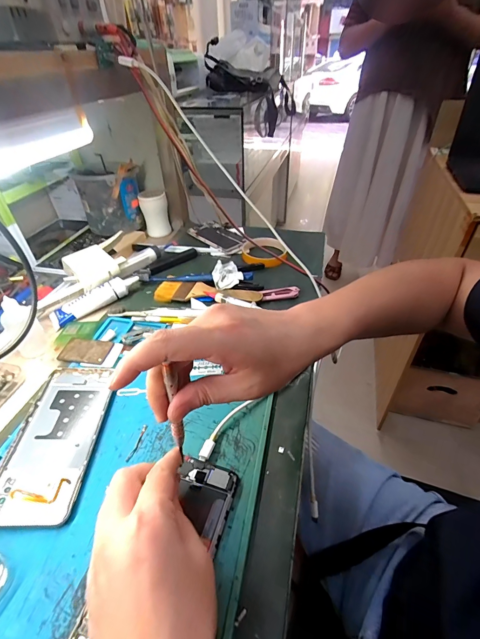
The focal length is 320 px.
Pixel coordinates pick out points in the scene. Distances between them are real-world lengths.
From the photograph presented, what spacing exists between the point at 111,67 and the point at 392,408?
1.213 metres

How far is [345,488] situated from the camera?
510 mm

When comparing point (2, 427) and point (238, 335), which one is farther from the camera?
point (2, 427)

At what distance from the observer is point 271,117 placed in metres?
1.405

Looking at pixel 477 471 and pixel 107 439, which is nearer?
pixel 107 439

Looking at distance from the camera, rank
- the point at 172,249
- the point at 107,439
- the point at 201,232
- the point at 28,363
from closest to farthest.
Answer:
1. the point at 107,439
2. the point at 28,363
3. the point at 172,249
4. the point at 201,232

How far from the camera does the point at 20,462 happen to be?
29.0 cm

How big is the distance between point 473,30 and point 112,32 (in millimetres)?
1428

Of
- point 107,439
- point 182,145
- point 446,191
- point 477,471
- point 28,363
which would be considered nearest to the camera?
point 107,439

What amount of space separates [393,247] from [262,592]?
61.44 inches

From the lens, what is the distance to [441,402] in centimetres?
108.0

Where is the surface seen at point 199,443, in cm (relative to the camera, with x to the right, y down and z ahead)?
(-3.9, 12.0, 30.8)

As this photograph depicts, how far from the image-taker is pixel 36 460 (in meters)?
0.292

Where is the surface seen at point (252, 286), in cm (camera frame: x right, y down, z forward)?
(1.8, -5.2, 49.5)

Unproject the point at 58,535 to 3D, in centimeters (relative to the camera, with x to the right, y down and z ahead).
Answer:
(-14.3, 17.0, 25.0)

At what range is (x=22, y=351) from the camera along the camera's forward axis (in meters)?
0.407

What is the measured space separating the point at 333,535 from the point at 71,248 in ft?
2.200

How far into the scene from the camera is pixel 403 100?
117.5 centimetres

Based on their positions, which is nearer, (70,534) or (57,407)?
(70,534)

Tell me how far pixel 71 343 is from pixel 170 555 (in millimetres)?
307

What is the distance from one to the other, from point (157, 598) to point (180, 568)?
18 mm

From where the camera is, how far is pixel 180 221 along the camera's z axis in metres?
0.685

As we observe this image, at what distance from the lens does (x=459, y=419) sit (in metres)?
1.107
